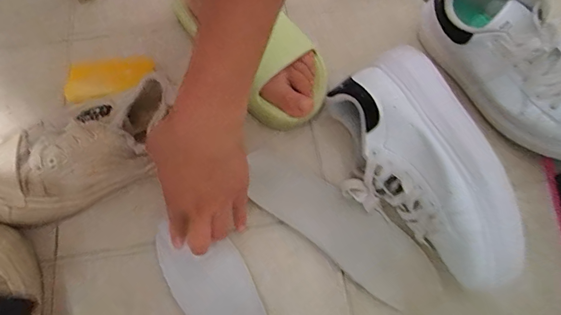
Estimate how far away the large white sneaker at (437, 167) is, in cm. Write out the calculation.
Opposite edges: (353, 73), (501, 284)
Real span across the view ≈ 26.2 cm
Apparent span = √((501 - 353)² + (284 - 73)²) = 258 px
Focal length ≈ 370 px
Depth = focal length · real span / apparent span = 370 · 26.2 / 258 = 37.6 cm
